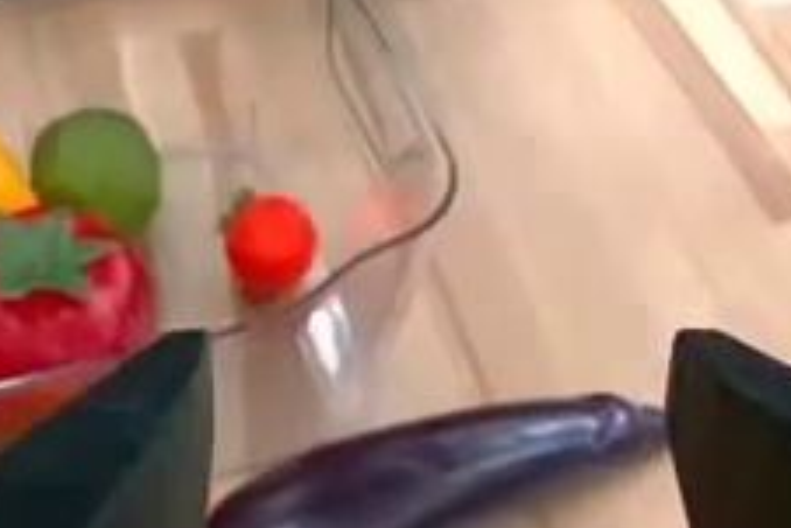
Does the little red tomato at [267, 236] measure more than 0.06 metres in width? No
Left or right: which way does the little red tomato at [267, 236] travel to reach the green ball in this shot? Left
